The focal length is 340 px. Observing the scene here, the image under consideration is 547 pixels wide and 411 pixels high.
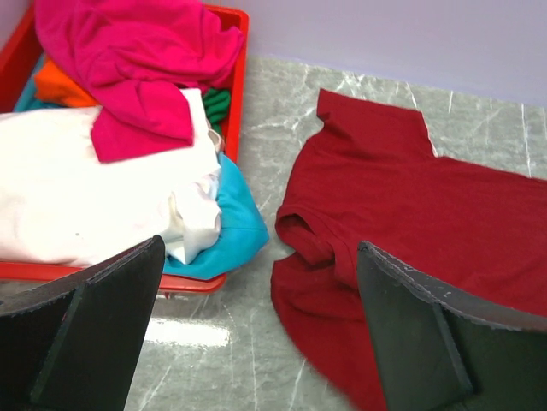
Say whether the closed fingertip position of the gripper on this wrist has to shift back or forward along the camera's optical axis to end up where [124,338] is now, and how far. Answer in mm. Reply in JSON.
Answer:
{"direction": "back", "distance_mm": 39}

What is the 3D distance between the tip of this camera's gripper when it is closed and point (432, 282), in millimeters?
75

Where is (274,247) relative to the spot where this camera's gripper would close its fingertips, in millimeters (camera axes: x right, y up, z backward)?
(9, -31, -268)

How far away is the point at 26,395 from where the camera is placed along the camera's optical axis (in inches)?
2.80

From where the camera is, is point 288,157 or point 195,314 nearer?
point 195,314

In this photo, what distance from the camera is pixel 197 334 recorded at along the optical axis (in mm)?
355

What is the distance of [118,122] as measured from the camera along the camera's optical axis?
36.4 cm

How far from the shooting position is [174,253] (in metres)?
0.32

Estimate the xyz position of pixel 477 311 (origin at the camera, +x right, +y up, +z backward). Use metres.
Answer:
(0.046, -0.023, -0.074)

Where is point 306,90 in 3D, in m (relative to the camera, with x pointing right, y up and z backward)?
(0.058, 0.198, -0.565)

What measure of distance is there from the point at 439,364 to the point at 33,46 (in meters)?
0.56

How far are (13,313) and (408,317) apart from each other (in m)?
0.09

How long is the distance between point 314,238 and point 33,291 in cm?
33.1

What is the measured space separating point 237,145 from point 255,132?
0.373 ft

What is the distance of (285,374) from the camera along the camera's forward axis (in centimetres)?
35.0

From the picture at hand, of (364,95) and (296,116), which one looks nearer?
(296,116)

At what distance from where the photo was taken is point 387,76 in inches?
24.31

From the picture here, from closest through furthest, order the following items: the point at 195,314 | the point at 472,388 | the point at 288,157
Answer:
1. the point at 472,388
2. the point at 195,314
3. the point at 288,157

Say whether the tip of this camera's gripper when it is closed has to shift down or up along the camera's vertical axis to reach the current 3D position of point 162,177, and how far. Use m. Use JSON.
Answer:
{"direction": "up", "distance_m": 0.051}

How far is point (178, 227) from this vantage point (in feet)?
0.98

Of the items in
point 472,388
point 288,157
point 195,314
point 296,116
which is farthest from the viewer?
point 296,116

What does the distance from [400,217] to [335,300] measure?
160 mm

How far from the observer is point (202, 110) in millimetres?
412

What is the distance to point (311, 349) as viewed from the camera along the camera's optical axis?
36.2 centimetres

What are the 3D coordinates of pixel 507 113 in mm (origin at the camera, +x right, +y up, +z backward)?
(445, 178, -626)
